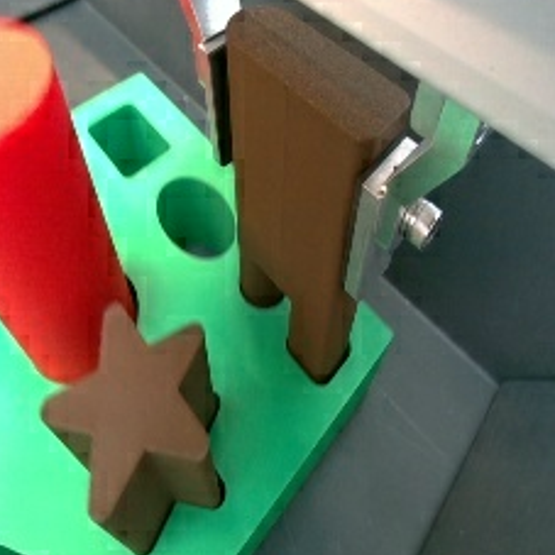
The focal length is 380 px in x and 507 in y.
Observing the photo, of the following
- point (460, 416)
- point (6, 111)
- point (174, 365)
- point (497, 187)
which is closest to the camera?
point (6, 111)

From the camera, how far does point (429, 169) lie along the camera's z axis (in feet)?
0.326

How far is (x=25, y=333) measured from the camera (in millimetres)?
146

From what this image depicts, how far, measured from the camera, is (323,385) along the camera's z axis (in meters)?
0.183

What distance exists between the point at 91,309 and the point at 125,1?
31.6 cm

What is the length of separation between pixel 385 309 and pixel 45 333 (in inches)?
7.94

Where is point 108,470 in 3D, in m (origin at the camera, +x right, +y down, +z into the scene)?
(-0.050, 0.043, 0.111)

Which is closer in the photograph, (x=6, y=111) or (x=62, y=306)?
(x=6, y=111)

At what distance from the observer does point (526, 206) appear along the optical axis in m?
0.204

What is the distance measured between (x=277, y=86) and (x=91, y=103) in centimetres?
20.3

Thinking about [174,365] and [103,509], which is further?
[174,365]

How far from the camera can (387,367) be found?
9.61 inches

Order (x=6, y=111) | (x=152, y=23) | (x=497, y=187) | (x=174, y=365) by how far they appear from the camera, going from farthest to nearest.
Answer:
1. (x=152, y=23)
2. (x=497, y=187)
3. (x=174, y=365)
4. (x=6, y=111)

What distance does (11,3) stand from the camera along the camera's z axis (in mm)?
382

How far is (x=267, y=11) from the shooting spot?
12.8cm

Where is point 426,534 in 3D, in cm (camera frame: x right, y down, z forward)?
(8.0, 10.3, 20.3)

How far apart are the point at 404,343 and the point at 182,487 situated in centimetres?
16.7

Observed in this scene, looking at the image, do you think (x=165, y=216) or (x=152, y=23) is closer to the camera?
(x=165, y=216)

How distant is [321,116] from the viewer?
0.345 feet

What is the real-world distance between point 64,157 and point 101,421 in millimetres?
63

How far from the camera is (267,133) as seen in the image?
0.126 m

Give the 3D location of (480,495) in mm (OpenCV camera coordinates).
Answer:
(105, 84, 195)

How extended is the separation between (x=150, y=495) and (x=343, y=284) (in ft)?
0.283
